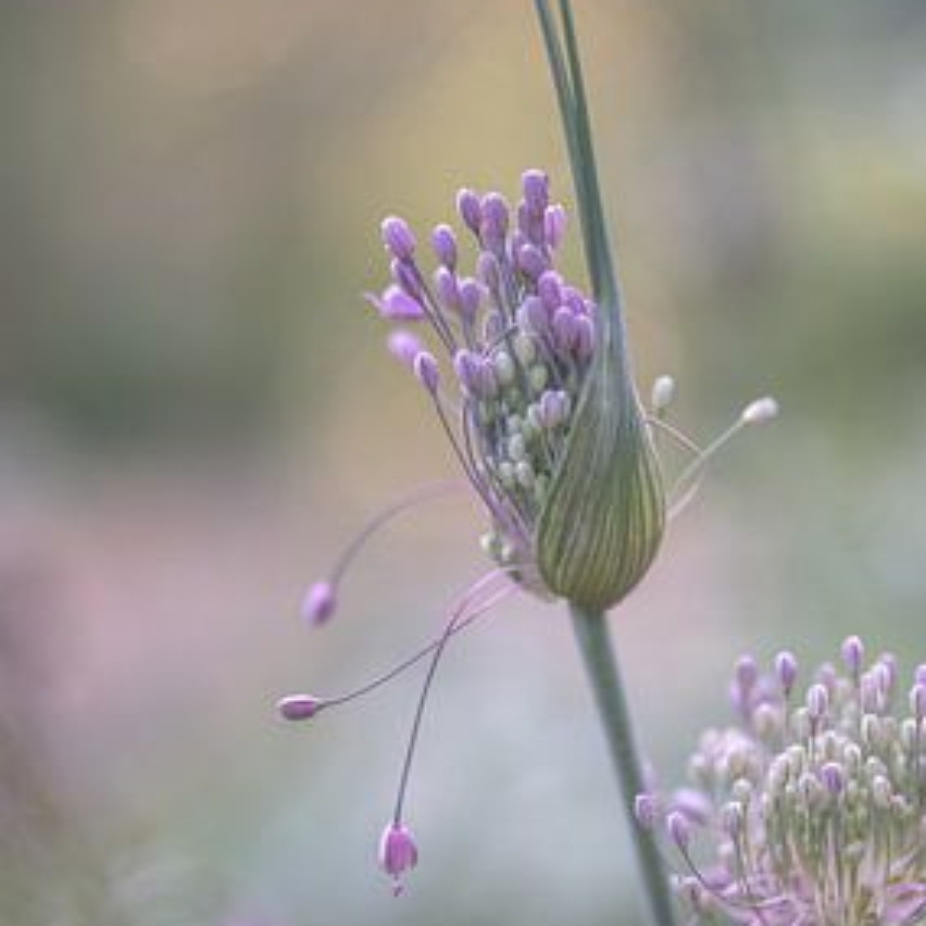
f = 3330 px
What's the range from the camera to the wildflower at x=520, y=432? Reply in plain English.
Approximately 275 millimetres.
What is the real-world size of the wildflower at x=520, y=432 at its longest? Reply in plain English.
Estimated 60 millimetres.
